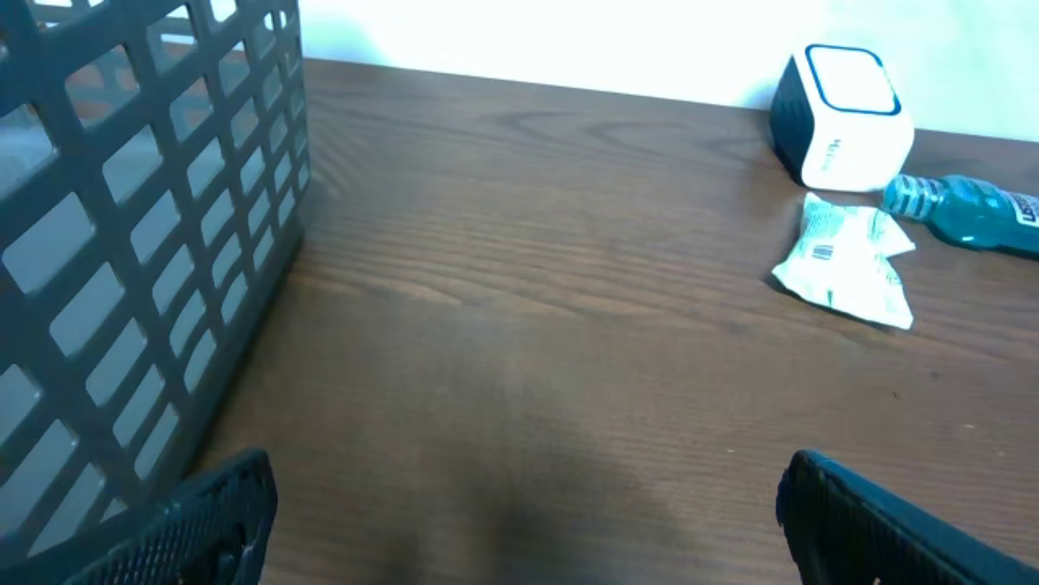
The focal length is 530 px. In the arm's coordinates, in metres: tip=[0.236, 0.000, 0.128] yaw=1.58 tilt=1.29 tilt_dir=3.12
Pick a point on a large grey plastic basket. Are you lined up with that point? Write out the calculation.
Large grey plastic basket: at (156, 171)
Going straight down, the gripper lands: below the image
Offset right in the image ≈ -0.117 m
Offset up in the image ≈ 0.103 m
Image right, in the arm's axes = (cos(yaw), sin(yaw)) = (cos(1.58), sin(1.58)) = (-0.009, 1.000)
Image up, in the arm's axes = (-sin(yaw), cos(yaw)) = (-1.000, -0.009)
Move = offset right · image right + offset up · image up = -0.117 · (-0.009, 1.000) + 0.103 · (-1.000, -0.009) = (-0.102, -0.118) m
New position = tip + move = (0.236, 0.000) + (-0.102, -0.118) = (0.134, -0.118) m
Distance to move = √((-0.102)² + (-0.118)²) = 0.156 m
Lined up (within 0.02 m)? 0.156 ≥ 0.02, so no
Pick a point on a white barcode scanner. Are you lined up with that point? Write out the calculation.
White barcode scanner: at (838, 119)
Going straight down, the gripper lands: below the image
Offset right in the image ≈ 0.260 m
Offset up in the image ≈ 0.357 m
Image right, in the arm's axes = (cos(yaw), sin(yaw)) = (cos(1.58), sin(1.58)) = (-0.009, 1.000)
Image up, in the arm's axes = (-sin(yaw), cos(yaw)) = (-1.000, -0.009)
Move = offset right · image right + offset up · image up = 0.260 · (-0.009, 1.000) + 0.357 · (-1.000, -0.009) = (-0.359, 0.257) m
New position = tip + move = (0.236, 0.000) + (-0.359, 0.257) = (-0.123, 0.257) m
Distance to move = √((-0.359)² + 0.257²) = 0.442 m
Lined up (within 0.02 m)? 0.442 ≥ 0.02, so no
